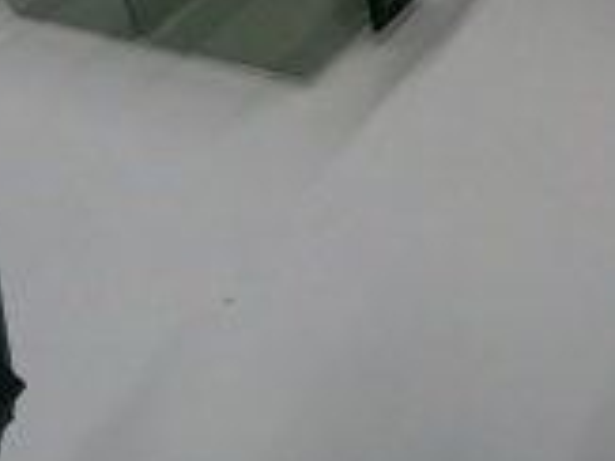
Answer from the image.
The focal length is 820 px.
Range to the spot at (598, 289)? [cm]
Roughly 15.9 cm.

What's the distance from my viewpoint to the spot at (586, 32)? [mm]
I'd estimate 224 mm.

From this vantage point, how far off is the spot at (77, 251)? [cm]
19.4 cm from the camera.

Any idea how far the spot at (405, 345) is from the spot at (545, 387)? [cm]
approx 2.7 cm

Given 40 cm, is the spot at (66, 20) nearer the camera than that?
Yep.

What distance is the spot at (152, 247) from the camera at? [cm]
It's roughly 19.1 cm from the lens.

